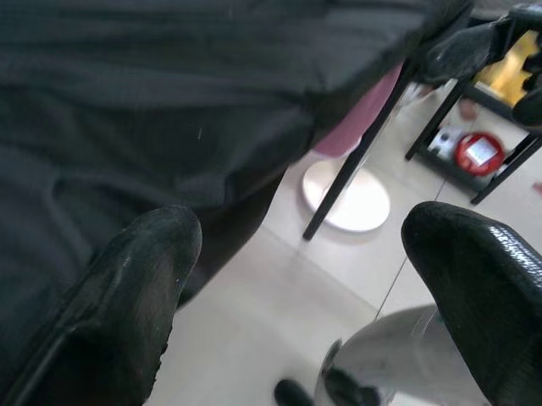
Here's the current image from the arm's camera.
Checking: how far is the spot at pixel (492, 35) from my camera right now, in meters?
0.224 m.
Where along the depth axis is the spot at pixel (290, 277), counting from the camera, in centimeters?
That's 91.2 cm.
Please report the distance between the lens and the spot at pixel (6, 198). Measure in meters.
Estimated at 0.125 m.
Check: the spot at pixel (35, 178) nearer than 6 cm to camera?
no
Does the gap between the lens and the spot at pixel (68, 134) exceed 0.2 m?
no
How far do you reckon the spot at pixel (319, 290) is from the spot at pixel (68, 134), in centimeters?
Best guess: 82.3 cm.
